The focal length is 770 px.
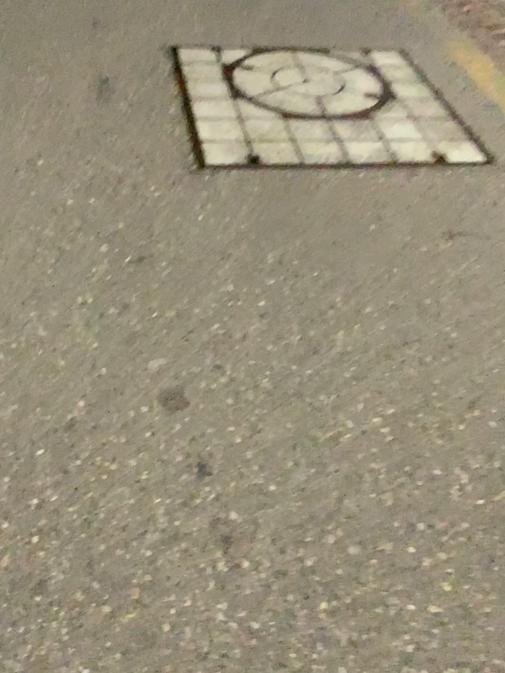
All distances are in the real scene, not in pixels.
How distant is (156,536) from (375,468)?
1.72 feet

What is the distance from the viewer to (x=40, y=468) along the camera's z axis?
1.67 m

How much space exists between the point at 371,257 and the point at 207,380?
77 cm

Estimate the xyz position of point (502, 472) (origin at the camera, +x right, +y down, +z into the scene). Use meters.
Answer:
(0.57, 0.31, 1.82)

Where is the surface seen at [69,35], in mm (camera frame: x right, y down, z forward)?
(-864, -1424, 3559)

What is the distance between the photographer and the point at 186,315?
2108mm

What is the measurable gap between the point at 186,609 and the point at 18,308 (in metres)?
0.97

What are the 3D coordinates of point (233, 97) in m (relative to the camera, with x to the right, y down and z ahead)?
(-0.08, -0.99, 3.15)

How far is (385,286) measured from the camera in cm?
231

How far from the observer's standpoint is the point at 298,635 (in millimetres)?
1461

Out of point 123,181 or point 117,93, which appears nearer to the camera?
point 123,181

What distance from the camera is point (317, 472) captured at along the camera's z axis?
5.76ft

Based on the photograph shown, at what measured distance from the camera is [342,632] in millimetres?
1477

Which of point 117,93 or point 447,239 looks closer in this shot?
point 447,239

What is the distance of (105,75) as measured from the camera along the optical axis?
10.6ft

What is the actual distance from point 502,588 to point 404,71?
2.62 metres

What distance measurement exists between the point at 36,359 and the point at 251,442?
0.58 m

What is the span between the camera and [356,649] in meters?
1.45

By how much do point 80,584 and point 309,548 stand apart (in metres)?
0.46

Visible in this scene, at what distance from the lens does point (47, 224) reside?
2355 mm
